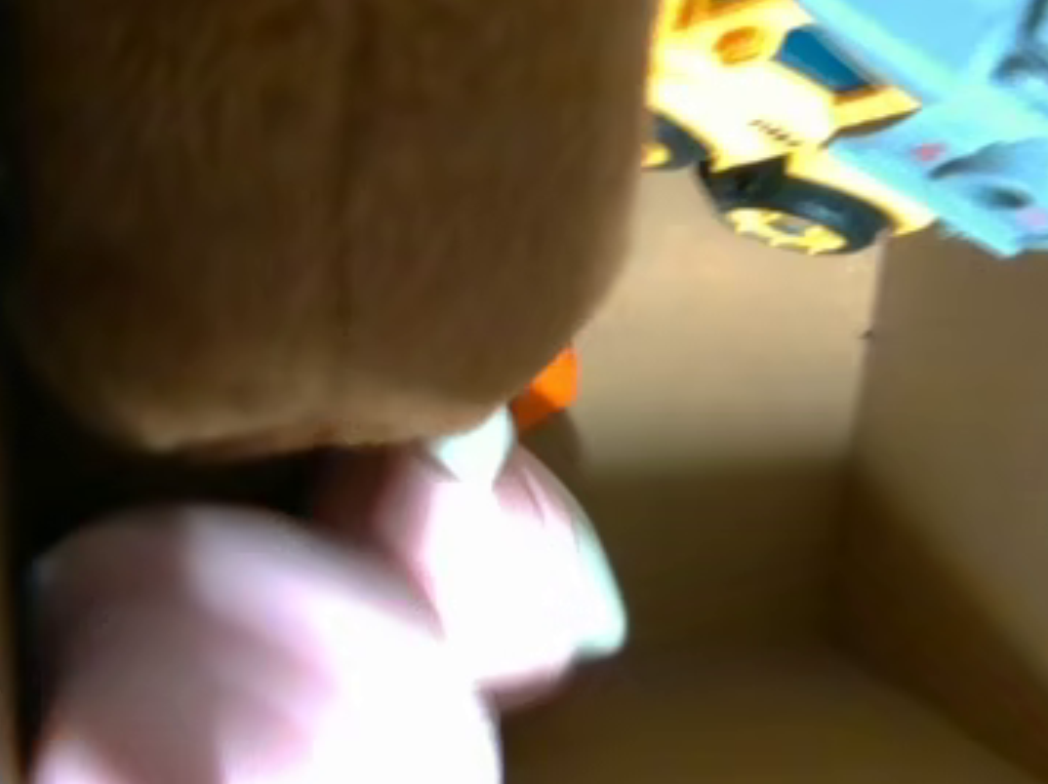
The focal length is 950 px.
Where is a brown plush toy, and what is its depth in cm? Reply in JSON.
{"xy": [320, 168], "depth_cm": 8.7}
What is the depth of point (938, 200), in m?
0.152
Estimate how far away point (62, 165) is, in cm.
8.7
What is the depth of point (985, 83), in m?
0.126
